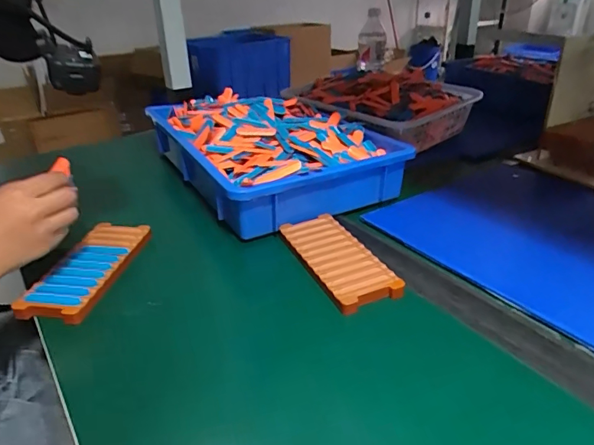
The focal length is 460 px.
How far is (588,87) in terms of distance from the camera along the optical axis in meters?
0.811

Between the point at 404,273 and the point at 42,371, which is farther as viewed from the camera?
the point at 42,371

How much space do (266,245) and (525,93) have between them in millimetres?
752

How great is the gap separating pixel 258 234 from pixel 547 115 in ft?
1.813

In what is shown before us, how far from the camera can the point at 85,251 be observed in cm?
56.2

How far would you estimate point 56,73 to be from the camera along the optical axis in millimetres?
447

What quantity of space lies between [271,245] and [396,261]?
160 mm

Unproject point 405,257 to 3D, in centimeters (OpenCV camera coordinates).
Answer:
(13.0, 4.2, 55.7)

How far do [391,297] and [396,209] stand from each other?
212mm

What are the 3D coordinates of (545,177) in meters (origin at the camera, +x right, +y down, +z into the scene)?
(0.420, -0.075, 0.782)

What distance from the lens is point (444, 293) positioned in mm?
488

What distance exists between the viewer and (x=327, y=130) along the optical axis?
0.769m

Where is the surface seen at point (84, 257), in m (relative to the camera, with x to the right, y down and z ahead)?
(-0.254, 0.041, 0.553)

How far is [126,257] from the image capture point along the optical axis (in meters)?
0.559

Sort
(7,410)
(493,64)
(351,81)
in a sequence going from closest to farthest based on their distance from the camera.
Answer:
(7,410) < (351,81) < (493,64)

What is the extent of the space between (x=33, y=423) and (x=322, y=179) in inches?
17.51

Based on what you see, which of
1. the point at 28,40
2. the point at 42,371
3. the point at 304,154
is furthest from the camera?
the point at 304,154

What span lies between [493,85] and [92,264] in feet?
3.091

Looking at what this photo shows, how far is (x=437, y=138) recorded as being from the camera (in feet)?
2.926

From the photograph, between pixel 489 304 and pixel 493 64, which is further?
pixel 493 64

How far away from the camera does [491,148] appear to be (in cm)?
92.0

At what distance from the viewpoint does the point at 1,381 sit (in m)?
0.556

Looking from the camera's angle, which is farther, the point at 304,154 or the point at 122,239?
the point at 304,154
